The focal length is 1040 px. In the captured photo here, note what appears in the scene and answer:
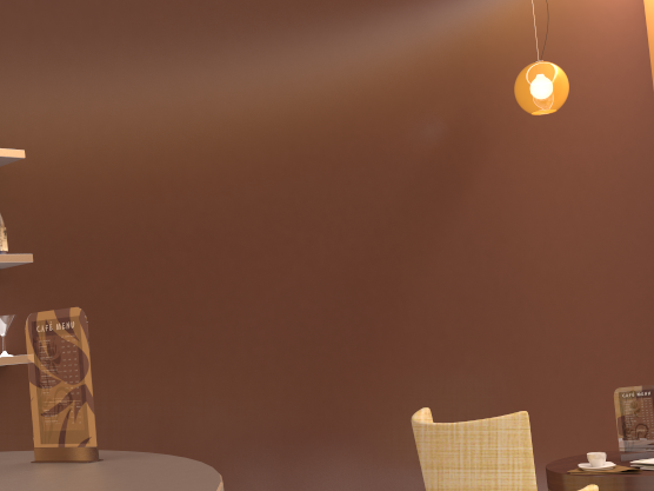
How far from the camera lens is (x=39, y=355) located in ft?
9.41

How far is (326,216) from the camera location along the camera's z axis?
5.76m

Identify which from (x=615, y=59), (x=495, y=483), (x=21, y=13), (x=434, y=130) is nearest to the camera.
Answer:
(x=495, y=483)

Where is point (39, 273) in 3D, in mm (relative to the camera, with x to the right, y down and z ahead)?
(-1299, 127, 4669)

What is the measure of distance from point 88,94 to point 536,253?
2.93 metres

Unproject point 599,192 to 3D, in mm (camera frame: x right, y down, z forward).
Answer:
(1723, -333, 6684)

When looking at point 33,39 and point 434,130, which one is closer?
point 33,39

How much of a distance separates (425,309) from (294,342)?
889 millimetres

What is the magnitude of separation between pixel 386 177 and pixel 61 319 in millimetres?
3401

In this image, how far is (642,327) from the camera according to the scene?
671cm

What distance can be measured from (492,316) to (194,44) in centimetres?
236

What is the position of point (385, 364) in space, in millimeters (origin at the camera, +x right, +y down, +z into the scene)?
(325, 666, 5840)

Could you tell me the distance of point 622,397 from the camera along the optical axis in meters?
4.83

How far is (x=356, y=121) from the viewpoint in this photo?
5937 mm

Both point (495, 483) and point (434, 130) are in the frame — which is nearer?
point (495, 483)

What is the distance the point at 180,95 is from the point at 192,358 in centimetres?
133

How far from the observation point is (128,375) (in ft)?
16.2

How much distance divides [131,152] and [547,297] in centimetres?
277

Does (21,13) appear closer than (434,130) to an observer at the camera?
Yes

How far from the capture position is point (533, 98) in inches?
227

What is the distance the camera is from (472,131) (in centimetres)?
633

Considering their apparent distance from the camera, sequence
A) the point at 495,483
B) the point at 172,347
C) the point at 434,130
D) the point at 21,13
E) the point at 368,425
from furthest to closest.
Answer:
the point at 434,130 → the point at 368,425 → the point at 172,347 → the point at 21,13 → the point at 495,483

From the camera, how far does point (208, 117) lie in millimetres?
5405
